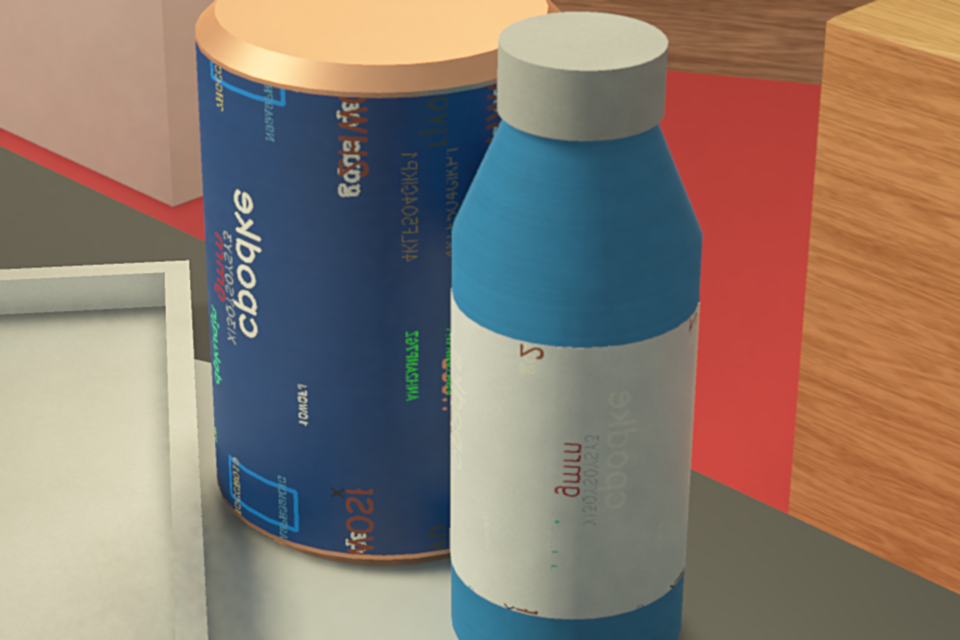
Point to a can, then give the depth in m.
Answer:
(340, 258), 0.454 m

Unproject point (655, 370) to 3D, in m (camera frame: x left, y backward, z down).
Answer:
(-0.032, -0.427, 0.009)

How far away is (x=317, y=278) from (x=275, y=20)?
0.168ft

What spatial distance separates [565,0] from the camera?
10.346ft

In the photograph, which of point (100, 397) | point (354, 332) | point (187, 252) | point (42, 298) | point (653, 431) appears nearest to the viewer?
point (653, 431)

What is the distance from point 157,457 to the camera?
522 mm

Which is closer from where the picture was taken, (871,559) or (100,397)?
(871,559)

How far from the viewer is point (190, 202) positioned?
2.763 metres

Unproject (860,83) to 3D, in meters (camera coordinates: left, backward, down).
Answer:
(-0.298, -1.851, -0.185)

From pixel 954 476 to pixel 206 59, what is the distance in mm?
1529

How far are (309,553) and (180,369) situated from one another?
7.0cm

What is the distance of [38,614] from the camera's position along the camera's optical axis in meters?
0.467

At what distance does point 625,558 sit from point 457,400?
1.70 inches

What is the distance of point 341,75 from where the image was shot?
43.9 centimetres

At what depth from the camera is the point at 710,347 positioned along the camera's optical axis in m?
2.445

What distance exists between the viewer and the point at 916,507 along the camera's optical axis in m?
1.951

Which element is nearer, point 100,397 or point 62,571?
point 62,571

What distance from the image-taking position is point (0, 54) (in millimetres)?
2900
